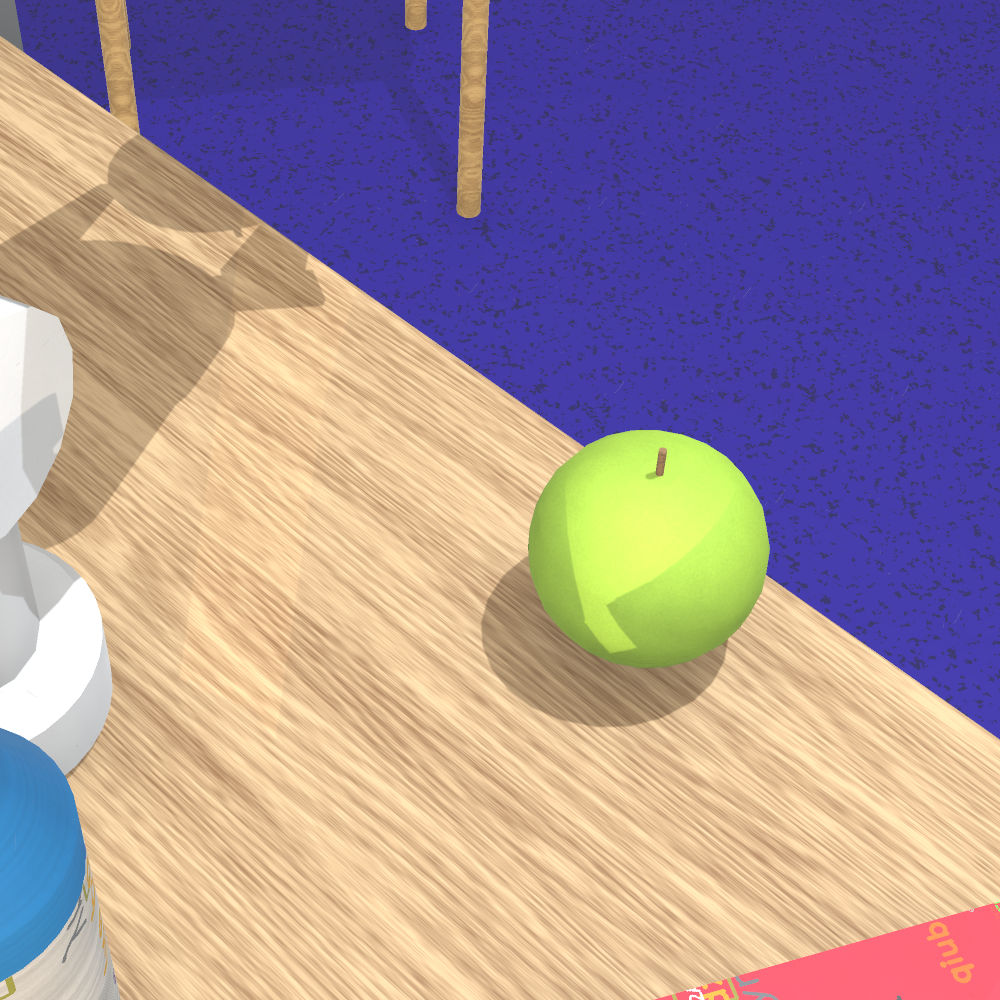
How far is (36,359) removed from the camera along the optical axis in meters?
0.488

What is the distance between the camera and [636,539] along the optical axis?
568 millimetres

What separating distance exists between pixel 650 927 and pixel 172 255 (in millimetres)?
336

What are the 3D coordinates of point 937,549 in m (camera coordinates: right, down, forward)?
(0.438, 0.050, 1.902)

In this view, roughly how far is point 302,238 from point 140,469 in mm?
1544

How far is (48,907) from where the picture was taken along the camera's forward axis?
0.429 m

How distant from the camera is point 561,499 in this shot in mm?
585

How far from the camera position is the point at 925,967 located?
20.66 inches

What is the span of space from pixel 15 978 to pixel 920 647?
1.476 m

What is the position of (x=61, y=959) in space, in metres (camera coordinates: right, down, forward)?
(-0.103, 0.108, 0.447)

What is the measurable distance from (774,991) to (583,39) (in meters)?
2.078

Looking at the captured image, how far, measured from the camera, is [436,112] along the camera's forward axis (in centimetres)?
234.7

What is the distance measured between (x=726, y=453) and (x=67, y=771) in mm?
1456

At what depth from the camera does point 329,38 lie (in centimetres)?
244.2

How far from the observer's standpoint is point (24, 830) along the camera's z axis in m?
0.425

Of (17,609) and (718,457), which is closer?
(17,609)

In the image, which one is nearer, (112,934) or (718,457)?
(112,934)

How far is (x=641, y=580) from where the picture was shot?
0.568 metres

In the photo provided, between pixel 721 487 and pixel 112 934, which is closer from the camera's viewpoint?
pixel 112 934

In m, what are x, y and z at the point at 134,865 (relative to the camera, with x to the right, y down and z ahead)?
(-0.108, 0.108, 0.561)

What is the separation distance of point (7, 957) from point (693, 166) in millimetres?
1967
